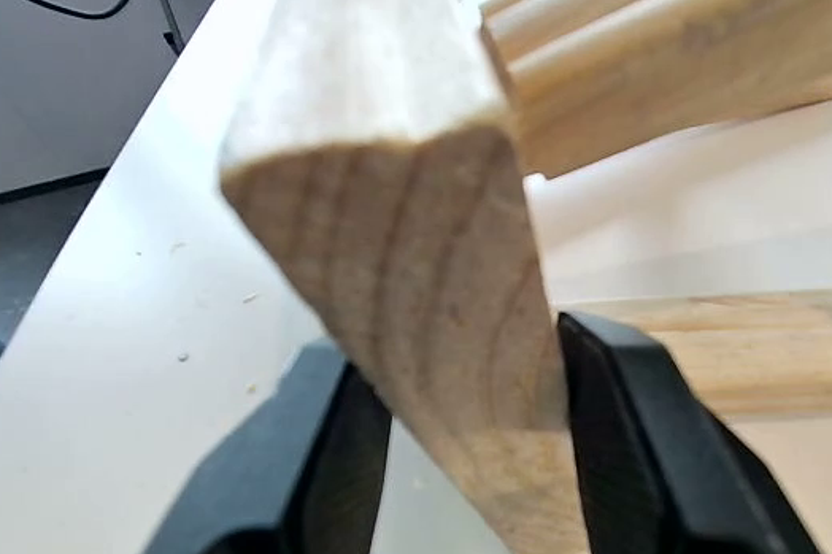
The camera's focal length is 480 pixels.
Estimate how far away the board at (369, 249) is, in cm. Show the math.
Physical size ≈ 3.0 cm
Endpoints: (279, 269), (529, 216)
Size in pixels = sqrt((529 - 279)^2 + (269 - 216)^2) = 256 px
Depth = focal length * physical size / size in pixels = 480 * 3.0 / 256 = 5.6 cm
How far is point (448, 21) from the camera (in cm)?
6.1
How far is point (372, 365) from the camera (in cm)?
6.7
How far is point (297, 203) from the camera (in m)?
0.052
